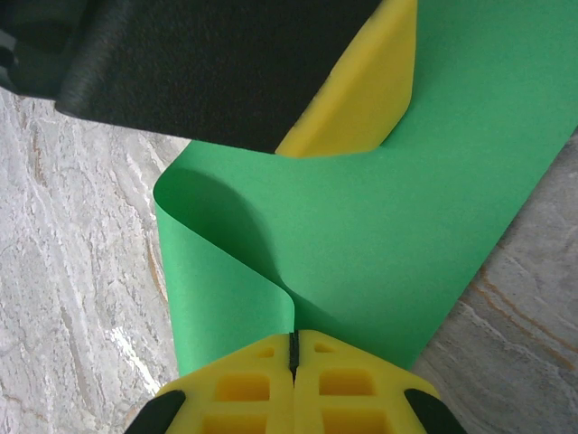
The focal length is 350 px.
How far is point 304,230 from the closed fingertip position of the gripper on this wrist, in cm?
3.3

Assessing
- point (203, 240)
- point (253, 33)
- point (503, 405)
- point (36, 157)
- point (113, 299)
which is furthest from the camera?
point (36, 157)

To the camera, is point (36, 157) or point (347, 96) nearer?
point (347, 96)

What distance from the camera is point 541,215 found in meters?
0.077

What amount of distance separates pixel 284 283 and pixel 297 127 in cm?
5.3

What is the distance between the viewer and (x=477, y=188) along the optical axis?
0.080 m

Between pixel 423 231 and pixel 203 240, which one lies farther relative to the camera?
pixel 203 240

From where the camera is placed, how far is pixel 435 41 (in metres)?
0.088

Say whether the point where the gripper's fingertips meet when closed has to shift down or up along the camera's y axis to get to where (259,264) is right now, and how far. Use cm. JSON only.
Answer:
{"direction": "up", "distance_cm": 2.1}

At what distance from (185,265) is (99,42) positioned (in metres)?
0.073

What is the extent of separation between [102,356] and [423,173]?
136 millimetres

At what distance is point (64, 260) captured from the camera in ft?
0.509

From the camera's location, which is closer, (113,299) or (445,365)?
(445,365)

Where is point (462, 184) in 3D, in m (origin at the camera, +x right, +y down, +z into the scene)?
(0.040, -0.008, 0.082)

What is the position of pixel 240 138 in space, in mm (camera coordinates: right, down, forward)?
(-8, -13, 60)

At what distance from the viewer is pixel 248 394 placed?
0.072 meters

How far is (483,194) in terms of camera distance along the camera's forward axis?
80 millimetres

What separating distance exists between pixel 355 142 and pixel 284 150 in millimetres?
22

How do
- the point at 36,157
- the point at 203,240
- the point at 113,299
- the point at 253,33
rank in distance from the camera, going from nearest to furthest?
the point at 253,33
the point at 203,240
the point at 113,299
the point at 36,157

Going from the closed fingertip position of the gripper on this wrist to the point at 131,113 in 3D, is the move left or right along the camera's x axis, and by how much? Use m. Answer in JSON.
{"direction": "left", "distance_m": 0.025}

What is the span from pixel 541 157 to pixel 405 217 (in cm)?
3.1

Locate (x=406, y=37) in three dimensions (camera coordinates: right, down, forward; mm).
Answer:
(21, -32, 62)

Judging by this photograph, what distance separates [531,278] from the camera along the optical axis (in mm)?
77

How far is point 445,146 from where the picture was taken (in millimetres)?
83

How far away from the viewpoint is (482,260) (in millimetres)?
80

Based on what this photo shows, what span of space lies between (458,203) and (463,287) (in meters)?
0.020

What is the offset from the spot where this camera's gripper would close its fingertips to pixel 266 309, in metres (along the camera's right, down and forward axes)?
(-0.008, -0.009, 0.008)
